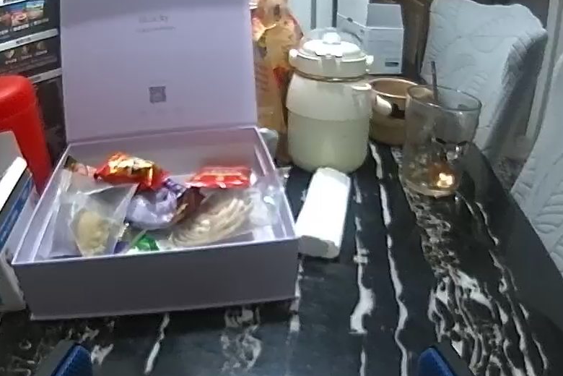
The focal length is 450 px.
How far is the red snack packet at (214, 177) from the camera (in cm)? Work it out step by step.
Real size ≈ 5.8 cm
Edge pixels: (191, 177), (251, 177)
Size in the image = 251 - 191 = 60 px
Distance from the camera = focal length · real size / size in the image = 450 · 5.8 / 60 = 43.5 cm
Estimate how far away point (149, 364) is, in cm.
30.0
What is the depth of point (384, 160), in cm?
55.7
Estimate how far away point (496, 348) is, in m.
0.297
